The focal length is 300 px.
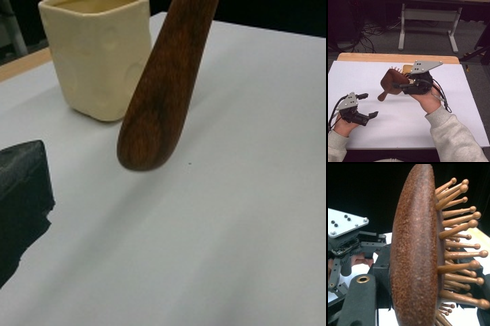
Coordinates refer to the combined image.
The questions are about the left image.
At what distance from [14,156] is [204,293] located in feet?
0.474

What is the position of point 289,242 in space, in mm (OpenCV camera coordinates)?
(89, 56, 203)

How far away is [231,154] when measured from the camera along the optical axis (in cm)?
27.5

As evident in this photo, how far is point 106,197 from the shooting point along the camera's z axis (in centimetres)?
24.0

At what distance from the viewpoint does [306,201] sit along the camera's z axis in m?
0.229

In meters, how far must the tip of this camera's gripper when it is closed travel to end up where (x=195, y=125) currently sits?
0.210

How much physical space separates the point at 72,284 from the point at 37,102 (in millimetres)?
244

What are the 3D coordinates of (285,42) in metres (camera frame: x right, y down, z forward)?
(0.205, -0.200, 0.479)

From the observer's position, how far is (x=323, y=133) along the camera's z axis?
295 mm

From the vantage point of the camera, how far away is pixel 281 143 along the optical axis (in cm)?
28.6

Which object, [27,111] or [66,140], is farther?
[27,111]

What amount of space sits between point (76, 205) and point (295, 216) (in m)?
0.169

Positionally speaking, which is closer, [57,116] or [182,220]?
[182,220]

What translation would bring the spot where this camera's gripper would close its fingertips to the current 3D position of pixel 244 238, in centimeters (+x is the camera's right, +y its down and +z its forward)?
(4.9, 5.8, 9.9)

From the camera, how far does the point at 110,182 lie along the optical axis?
0.253 m

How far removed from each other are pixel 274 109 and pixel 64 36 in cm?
23.2

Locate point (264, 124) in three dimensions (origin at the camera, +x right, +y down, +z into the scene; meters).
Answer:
(0.108, -0.041, 0.310)

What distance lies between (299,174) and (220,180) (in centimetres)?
7.0

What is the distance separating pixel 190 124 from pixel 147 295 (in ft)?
0.610

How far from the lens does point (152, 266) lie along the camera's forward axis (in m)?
0.193

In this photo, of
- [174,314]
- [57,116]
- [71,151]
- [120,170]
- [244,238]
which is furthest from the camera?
[57,116]

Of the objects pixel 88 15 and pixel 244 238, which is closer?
pixel 244 238

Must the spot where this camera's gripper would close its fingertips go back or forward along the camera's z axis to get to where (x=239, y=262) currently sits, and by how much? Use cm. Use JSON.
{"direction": "forward", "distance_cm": 8.5}

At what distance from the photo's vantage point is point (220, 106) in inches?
13.33

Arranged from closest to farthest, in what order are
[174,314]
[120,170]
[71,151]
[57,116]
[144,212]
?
[174,314], [144,212], [120,170], [71,151], [57,116]

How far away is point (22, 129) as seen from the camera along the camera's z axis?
0.316 m

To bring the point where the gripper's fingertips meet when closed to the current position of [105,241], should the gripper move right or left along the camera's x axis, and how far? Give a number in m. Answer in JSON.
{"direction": "left", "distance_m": 0.050}
